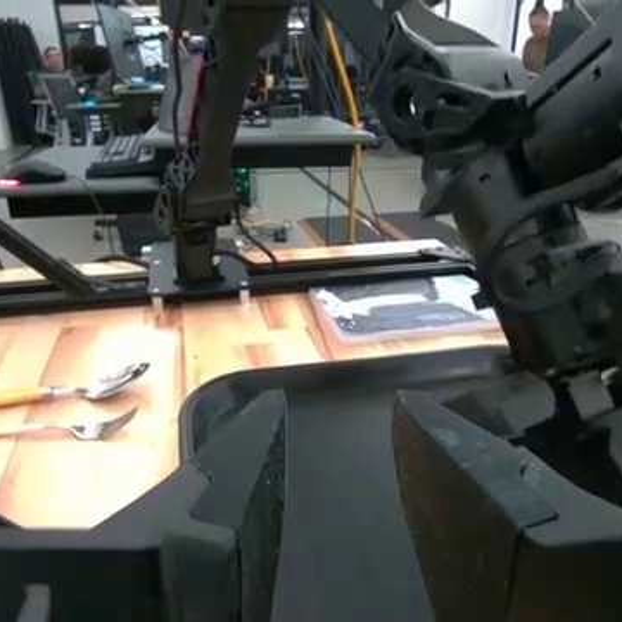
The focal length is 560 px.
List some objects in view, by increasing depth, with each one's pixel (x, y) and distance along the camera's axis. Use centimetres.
black tray: [348, 553]; 35.5 cm
black computer mouse: [33, 171]; 113.5 cm

